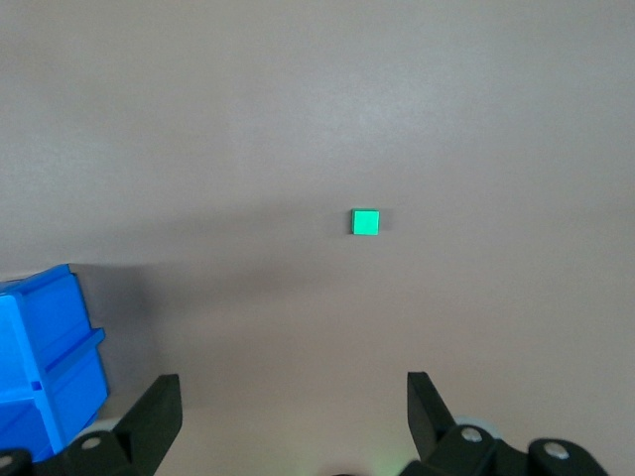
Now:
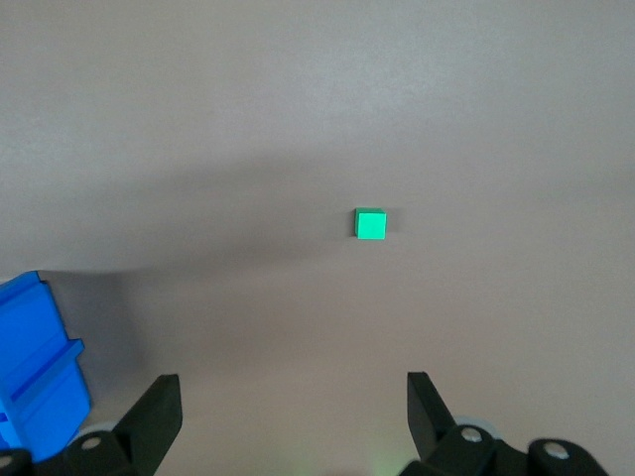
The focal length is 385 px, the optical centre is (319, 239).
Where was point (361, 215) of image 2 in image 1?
[357, 213]
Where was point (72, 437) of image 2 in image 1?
[92, 418]
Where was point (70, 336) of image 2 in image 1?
[93, 325]
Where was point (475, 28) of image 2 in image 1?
[452, 54]
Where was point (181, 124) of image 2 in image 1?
[201, 134]
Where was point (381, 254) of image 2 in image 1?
[375, 250]
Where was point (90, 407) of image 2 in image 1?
[107, 393]
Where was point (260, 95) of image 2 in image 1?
[269, 110]
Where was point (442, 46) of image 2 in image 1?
[424, 68]
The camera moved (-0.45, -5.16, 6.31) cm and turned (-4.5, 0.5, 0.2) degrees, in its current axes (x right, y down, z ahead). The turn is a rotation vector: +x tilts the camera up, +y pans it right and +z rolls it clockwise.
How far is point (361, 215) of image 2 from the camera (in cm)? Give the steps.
Same point in image 1: (357, 213)
Lens distortion: small
Corrected for the turn = (357, 213) rotated by (4.5, -0.5, -0.2) degrees = (354, 182)
Shift in y = 182 − 215 = -33 px
Pixels from centre = 182 − 239 = -57 px
Depth = (focal length × move down − pixels from centre × move ahead) / shift = (385 × (-5.16) − (-57) × 6.31) / (-33) = (-1986.6 − (-359.67)) / (-33) = -1626.93 / (-33) = 49.3 cm
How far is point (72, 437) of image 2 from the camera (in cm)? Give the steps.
Same point in image 1: (92, 418)
Lens distortion: small
Corrected for the turn = (92, 418) rotated by (4.5, -0.5, -0.2) degrees = (95, 384)
Shift in y = 384 − 437 = -53 px
Pixels from centre = 384 − 239 = 145 px
Depth = (focal length × move down − pixels from centre × move ahead) / shift = (385 × (-5.16) − 145 × 6.31) / (-53) = (-1986.6 − 914.95) / (-53) = -2901.55 / (-53) = 54.7 cm
